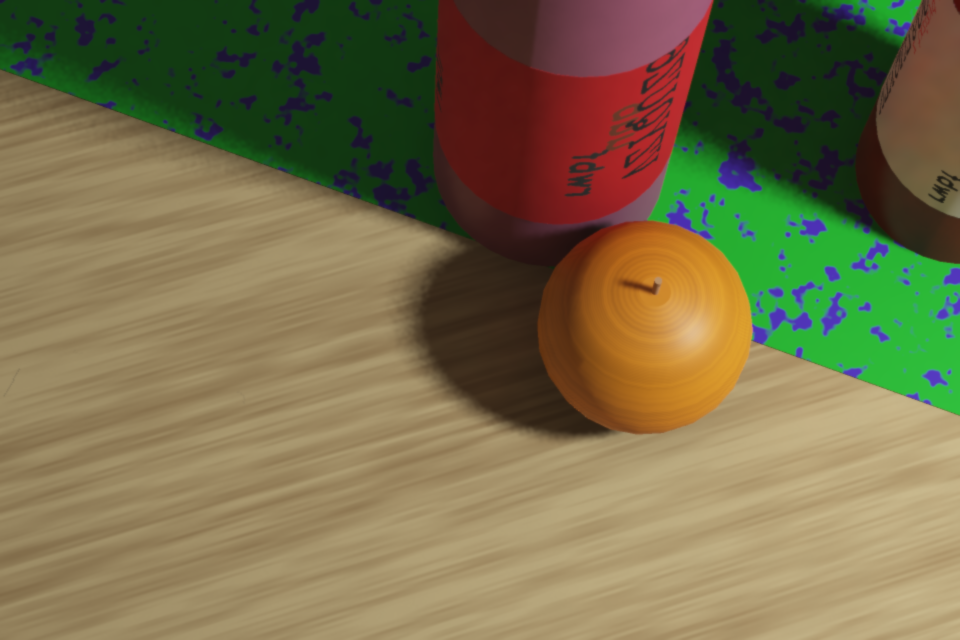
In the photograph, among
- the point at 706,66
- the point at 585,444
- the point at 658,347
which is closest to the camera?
the point at 658,347

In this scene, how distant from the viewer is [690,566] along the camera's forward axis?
2.590ft

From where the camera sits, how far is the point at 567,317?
75.8 cm

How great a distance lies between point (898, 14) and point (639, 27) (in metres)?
0.244

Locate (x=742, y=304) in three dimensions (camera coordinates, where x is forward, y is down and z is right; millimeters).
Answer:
(767, -5, 90)

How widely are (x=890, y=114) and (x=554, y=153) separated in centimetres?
13.2

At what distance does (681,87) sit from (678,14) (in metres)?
0.069

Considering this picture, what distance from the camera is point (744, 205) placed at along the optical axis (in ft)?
2.751

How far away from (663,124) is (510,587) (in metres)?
0.172

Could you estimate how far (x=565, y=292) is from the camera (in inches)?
30.00

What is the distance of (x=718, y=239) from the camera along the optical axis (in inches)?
32.81

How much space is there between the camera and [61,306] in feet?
2.676

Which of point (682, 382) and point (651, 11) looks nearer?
point (651, 11)

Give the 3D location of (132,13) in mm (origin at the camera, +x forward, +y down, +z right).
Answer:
(858, -118, -134)

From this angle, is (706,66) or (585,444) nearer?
(585,444)

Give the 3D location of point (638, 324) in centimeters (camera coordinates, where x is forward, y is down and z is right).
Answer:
(74.8, 0.2, 5.3)

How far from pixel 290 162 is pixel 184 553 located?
15.5 cm

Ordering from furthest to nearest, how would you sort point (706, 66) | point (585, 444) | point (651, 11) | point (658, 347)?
point (706, 66), point (585, 444), point (658, 347), point (651, 11)

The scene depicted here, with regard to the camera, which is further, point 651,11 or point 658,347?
point 658,347

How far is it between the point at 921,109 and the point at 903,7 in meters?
0.127

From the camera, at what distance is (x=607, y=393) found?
75.7cm

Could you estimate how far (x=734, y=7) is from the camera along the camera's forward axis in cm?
86.8

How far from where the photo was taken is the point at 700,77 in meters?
0.857
